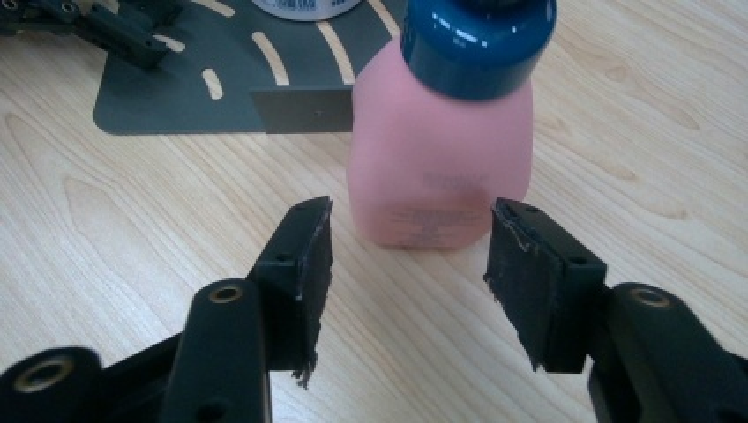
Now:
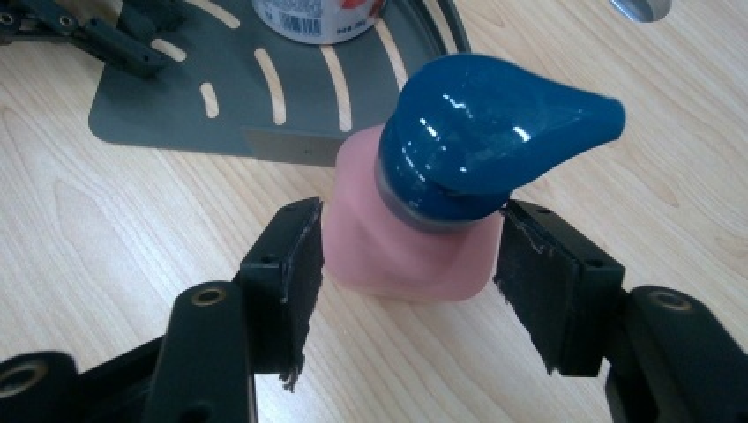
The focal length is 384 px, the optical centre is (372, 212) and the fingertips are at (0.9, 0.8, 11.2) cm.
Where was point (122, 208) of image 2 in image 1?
[135, 196]
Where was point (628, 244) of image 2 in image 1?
[656, 170]
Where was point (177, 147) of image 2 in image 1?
[184, 131]
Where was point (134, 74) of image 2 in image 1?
[137, 65]
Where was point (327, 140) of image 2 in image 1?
[337, 93]
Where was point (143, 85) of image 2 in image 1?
[146, 77]
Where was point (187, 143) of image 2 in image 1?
[194, 126]
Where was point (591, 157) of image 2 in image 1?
[601, 93]
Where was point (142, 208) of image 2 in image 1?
[154, 194]
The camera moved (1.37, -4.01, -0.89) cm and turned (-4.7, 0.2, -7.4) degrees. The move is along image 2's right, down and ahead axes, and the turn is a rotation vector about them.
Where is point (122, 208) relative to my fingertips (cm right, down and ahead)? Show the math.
Same point in image 1: (135, 196)
Lens distortion: small
Corrected for the turn = (135, 196) rotated by (4.7, -0.2, 7.4) degrees = (137, 133)
Parallax in y = 133 − 208 = -75 px
Pixels from centre = 133 − 212 = -79 px
Depth = (focal length × move down − pixels from centre × move ahead) ÷ parallax = (384 × (-4.01) − (-79) × (-0.89)) ÷ (-75) = (-1539.84 − 70.31) ÷ (-75) = -1610.15 ÷ (-75) = 21.5 cm
Right of the camera = (x − centre x) × depth ÷ focal length = (122 − 372) × 21.5 ÷ 384 = -14.0 cm
Down from the camera = (y − centre y) × depth ÷ focal length = (208 − 212) × 21.5 ÷ 384 = -0.2 cm
Offset = (right, down, depth) − fingertips = (-14.0, -0.2, 21.5) − (0.9, 0.8, 11.2) = (-14.9, -1.0, 10.3) cm
Would closing now pinch that exact spot? no
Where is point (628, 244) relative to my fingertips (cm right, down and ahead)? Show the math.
Same point in image 1: (656, 170)
Lens distortion: small
Corrected for the turn = (656, 170) rotated by (4.7, -0.2, 7.4) degrees = (661, 175)
Parallax in y = 175 − 244 = -69 px
Pixels from centre = 175 − 212 = -37 px
Depth = (focal length × move down − pixels from centre × move ahead) ÷ parallax = (384 × (-4.01) − (-37) × (-0.89)) ÷ (-69) = (-1539.84 − 32.93) ÷ (-69) = -1572.77 ÷ (-69) = 22.8 cm
Right of the camera ≈ 15.4 cm
Down from the camera ≈ 1.9 cm
Offset = (right, down, depth) − fingertips = (15.4, 1.9, 22.8) − (0.9, 0.8, 11.2) = (14.5, 1.1, 11.6) cm
Would closing now pinch that exact spot? no
